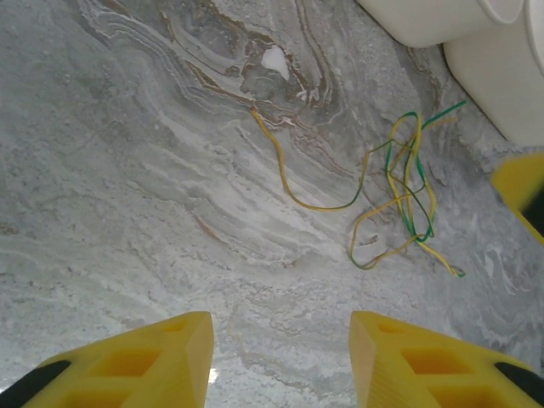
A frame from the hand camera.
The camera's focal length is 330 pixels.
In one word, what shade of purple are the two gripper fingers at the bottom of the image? Yellow
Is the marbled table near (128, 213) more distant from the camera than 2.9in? Yep
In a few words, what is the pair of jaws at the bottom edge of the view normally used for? Grasping and holding objects
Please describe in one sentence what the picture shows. A tangled yellow and green wire lies on a grey marbled surface, with pale containers at the upper right and the yellow fingers of a gripper along the lower edge.
